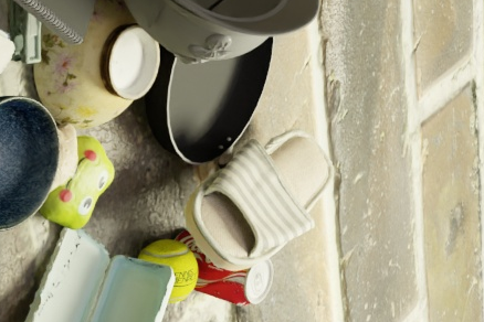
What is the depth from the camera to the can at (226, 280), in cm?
109.7
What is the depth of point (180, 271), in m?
1.028
